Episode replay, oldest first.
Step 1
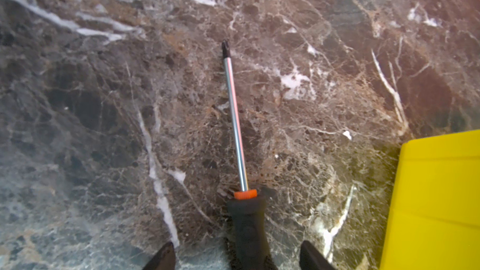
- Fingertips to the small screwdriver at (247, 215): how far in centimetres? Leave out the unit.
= 2.0
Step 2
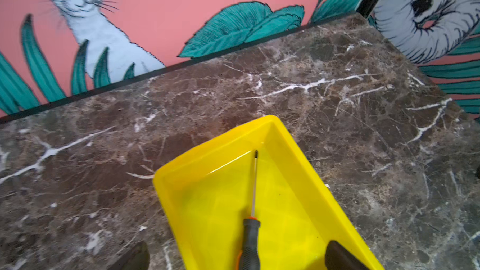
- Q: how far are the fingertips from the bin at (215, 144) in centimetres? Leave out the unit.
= 15.6
